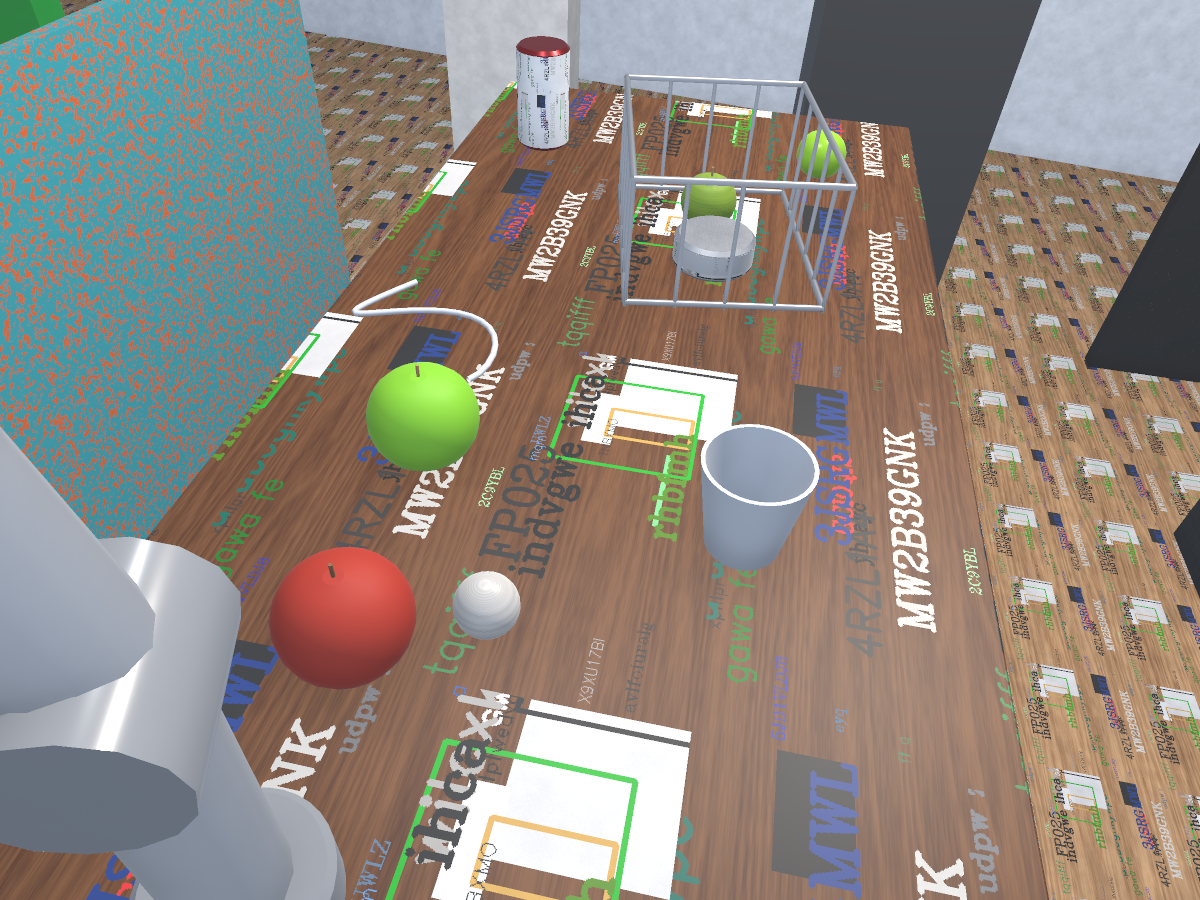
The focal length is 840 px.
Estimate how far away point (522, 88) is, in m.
1.04
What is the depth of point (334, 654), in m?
0.46
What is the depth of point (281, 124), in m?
1.27
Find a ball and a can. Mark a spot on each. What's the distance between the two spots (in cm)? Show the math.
Ball: pixel (486, 605), depth ≈ 51.4 cm
Can: pixel (714, 248), depth ≈ 85.4 cm
Offset in the image plane ≈ 35.2 cm
Depth offset = 85.4 - 51.4 = 34.0 cm
Straight-line distance = √(offset in the image plane² + depth offset²) = √(35.2² + 34.0²) = 48.9 cm
